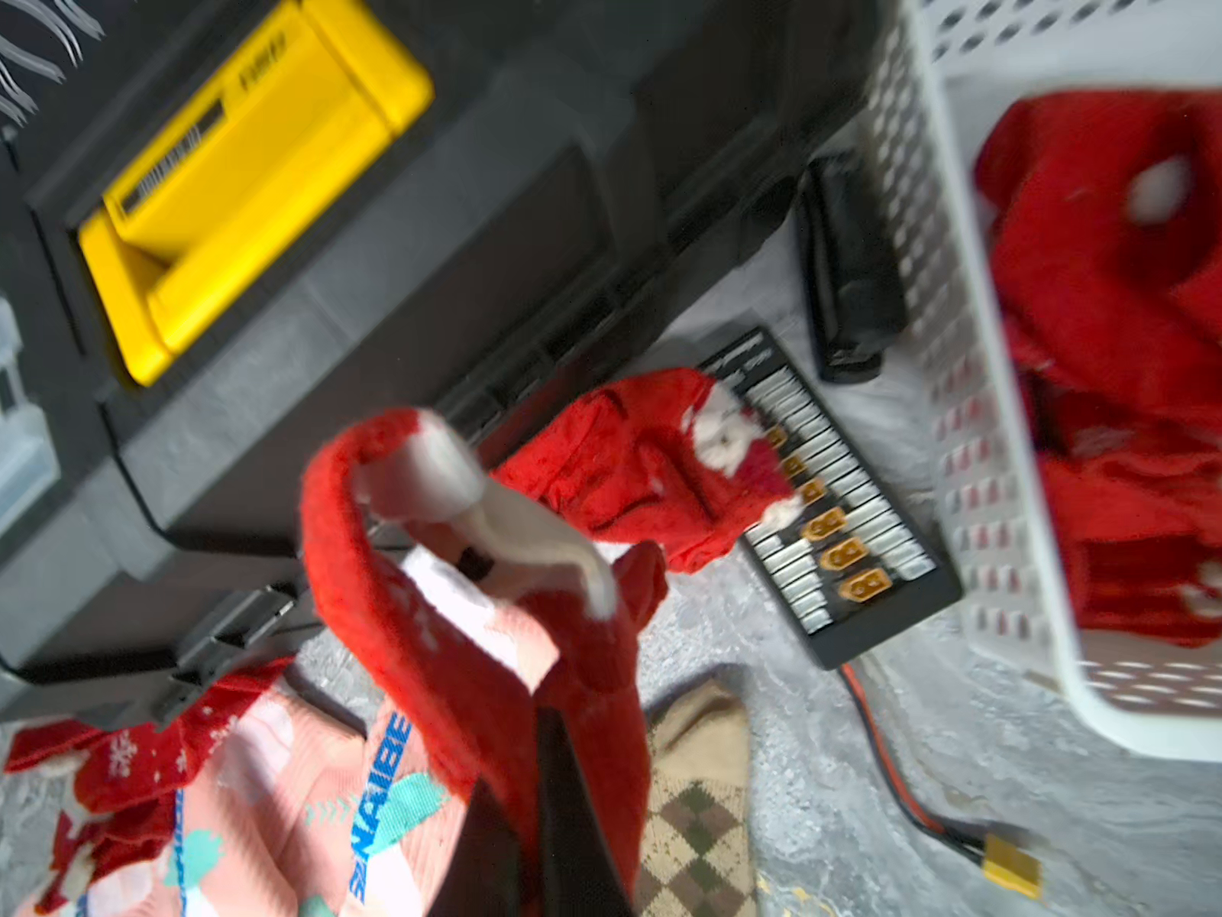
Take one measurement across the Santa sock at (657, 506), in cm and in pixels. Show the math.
Physical size: about 9.6 cm
Edge pixels: (597, 390), (692, 573)
Size in the image = sqrt((692 - 597)^2 + (573 - 390)^2) = 206 px
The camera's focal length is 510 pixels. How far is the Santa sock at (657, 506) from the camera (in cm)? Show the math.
Depth = focal length * physical size / size in the image = 510 * 9.6 / 206 = 23.8 cm
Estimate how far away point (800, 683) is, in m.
0.244
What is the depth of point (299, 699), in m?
0.315
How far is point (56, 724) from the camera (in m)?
0.288
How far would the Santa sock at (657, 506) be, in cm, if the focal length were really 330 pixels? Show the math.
Depth = focal length * physical size / size in the image = 330 * 9.6 / 206 = 15.4 cm
